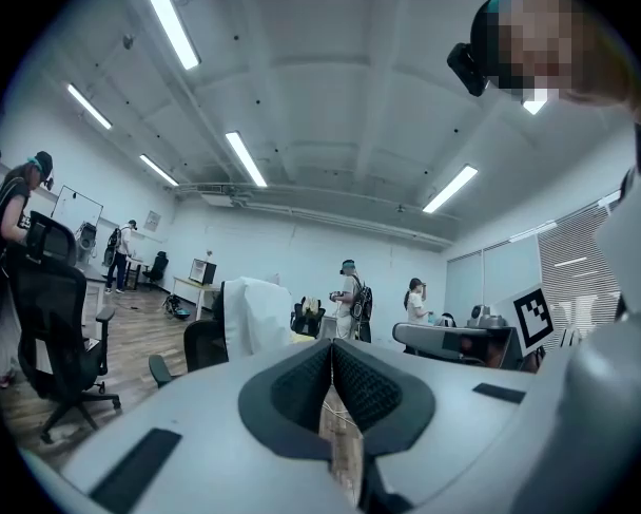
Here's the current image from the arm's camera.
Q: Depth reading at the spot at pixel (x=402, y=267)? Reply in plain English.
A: 3.84 meters or so.
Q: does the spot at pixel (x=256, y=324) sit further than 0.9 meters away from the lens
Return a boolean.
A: False
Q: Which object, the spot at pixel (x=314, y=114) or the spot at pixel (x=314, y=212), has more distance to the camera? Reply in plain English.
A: I'd go with the spot at pixel (x=314, y=212).
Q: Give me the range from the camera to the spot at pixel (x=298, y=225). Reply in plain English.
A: Estimated at 4.23 meters.
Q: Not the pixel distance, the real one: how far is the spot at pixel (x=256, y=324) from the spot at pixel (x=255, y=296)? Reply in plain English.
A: About 0.10 meters.
